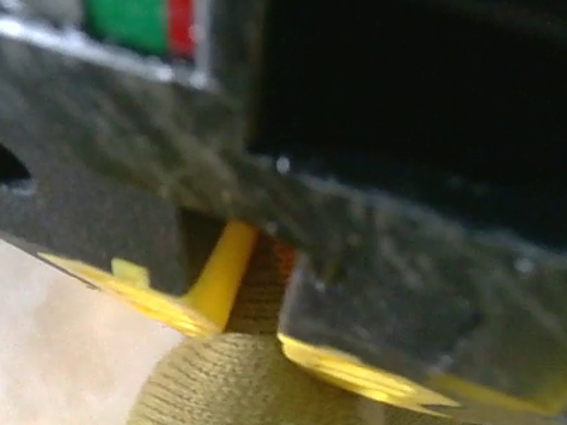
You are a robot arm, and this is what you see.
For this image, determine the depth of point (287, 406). Approx. 9.0 centimeters.
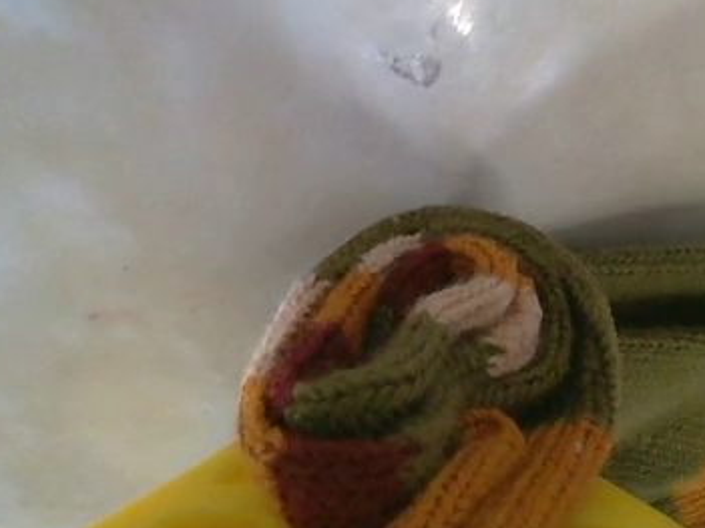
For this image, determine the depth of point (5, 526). Approx. 11.3 centimeters.
